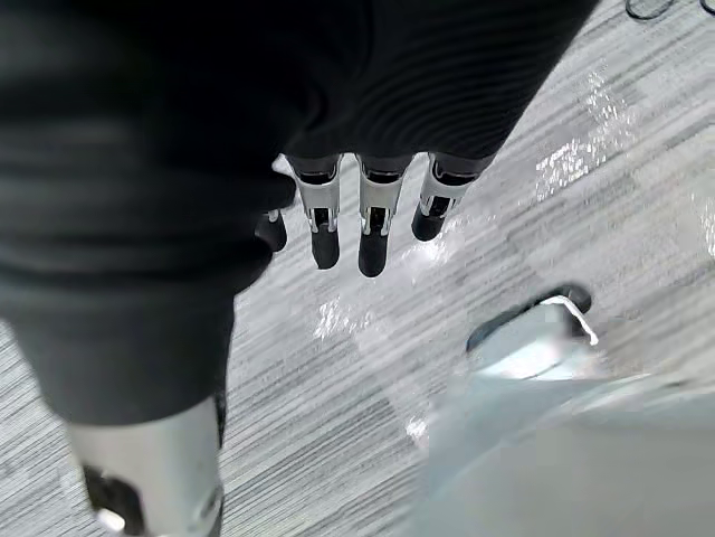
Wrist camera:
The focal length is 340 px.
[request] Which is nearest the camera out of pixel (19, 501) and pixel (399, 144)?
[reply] pixel (399, 144)
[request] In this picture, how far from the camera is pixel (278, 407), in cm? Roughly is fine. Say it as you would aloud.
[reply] fifty-six centimetres
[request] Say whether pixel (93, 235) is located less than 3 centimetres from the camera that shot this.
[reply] no
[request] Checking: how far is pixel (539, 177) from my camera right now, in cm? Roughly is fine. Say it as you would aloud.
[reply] fifty-two centimetres
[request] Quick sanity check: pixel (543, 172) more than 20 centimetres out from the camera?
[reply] yes
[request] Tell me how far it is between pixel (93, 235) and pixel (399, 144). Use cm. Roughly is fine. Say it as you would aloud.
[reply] six centimetres
